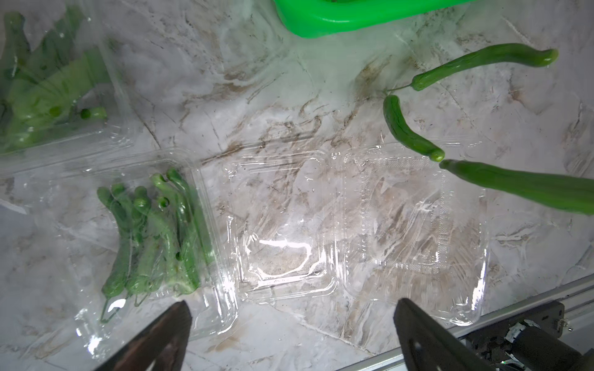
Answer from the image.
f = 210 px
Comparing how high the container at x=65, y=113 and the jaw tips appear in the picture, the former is higher.
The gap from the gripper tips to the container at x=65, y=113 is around 231 millimetres.
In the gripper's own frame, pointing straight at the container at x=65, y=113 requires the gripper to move up.
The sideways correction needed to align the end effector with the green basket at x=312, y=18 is 14 millimetres right.
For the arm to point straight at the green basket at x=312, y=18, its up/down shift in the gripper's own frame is 125 millimetres up.
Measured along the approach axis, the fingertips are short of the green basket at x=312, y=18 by 128 millimetres.
